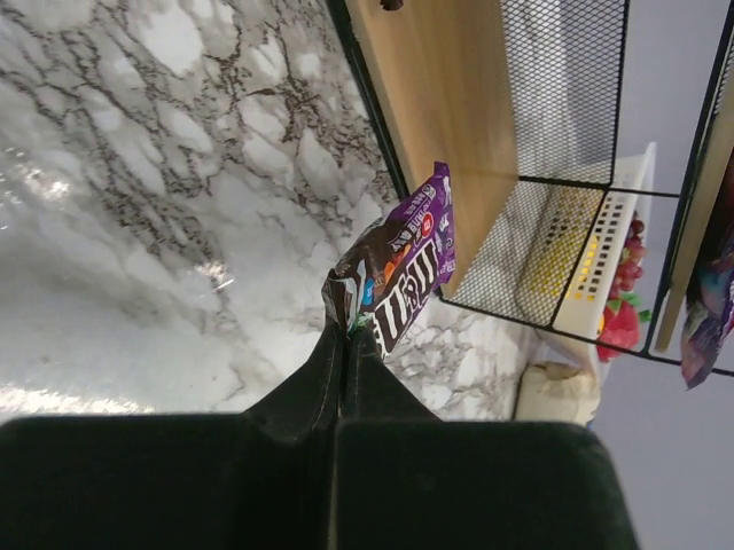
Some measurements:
1. Between the surface at 437,104 and the surface at 709,300, which is nearer the lens? Tell me briefly.
The surface at 709,300 is closer.
2. Between the surface at 362,251 and the surface at 551,363, which is nearer the lens? Tell me briefly.
The surface at 362,251 is closer.
3. Between the surface at 38,115 and the surface at 661,531, which is nearer the lens? Tell me briefly.
The surface at 38,115 is closer.
4. distance camera the surface at 116,160
(in millimeters) Tell me briefly.
Close to 152 mm.
5. In the actual world, the surface at 709,300 is how far from the surface at 116,160? (in millimeters) Tell me briefly.
Approximately 273 mm.
